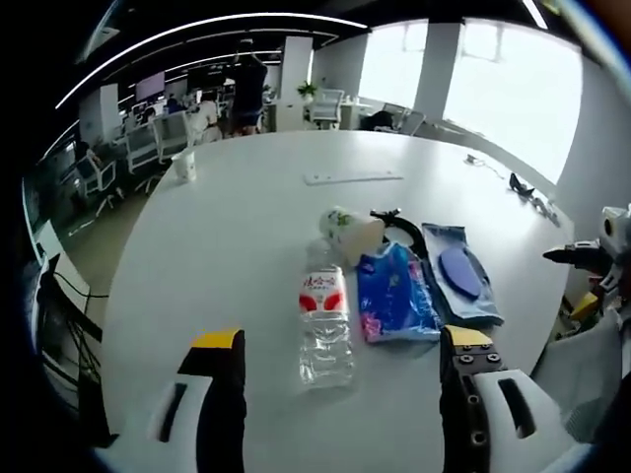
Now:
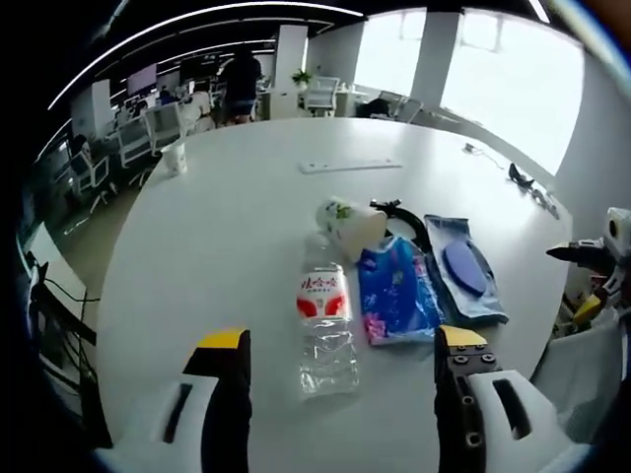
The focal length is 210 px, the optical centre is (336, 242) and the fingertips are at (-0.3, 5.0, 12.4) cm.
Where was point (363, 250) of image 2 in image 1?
[362, 255]
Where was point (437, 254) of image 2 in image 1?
[432, 260]
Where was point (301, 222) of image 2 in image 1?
[304, 230]
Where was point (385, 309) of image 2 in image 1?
[381, 309]
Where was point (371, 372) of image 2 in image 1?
[367, 368]
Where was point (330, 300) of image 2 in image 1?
[329, 296]
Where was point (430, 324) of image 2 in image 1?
[423, 323]
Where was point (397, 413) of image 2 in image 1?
[392, 407]
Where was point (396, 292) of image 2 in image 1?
[392, 294]
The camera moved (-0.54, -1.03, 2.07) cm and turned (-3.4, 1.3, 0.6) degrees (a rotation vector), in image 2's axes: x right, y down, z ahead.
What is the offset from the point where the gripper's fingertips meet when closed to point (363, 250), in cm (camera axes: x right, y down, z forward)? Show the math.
Match in image 1: (362, 255)
Lens distortion: small
Without the rotation = (362, 255) rotated by (3.4, -1.3, -0.6) degrees = (357, 242)
Parallax in y = 242 - 250 = -8 px, too small to triangulate
Depth ≈ 27.5 cm
Right of the camera = (x - centre x) * depth / focal length = (363 - 336) * 27.5 / 210 = 3.5 cm
Down from the camera = (y - centre y) * depth / focal length = (250 - 242) * 27.5 / 210 = 1.0 cm
Offset = (right, down, depth) - fingertips = (3.5, 1.0, 27.5) - (-0.3, 5.0, 12.4) = (3.8, -4.0, 15.1) cm
Would closing now pinch that exact spot? no
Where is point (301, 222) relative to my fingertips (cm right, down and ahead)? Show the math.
Match in image 1: (304, 230)
Lens distortion: small
Without the rotation = (304, 230) rotated by (3.4, -1.3, -0.6) degrees = (299, 218)
Parallax in y = 218 - 222 = -4 px, too small to triangulate
Depth ≈ 32.8 cm
Right of the camera ≈ -5.5 cm
Down from the camera ≈ -3.3 cm
Offset = (right, down, depth) - fingertips = (-5.5, -3.3, 32.8) - (-0.3, 5.0, 12.4) = (-5.2, -8.3, 20.4) cm
Would closing now pinch that exact spot? no
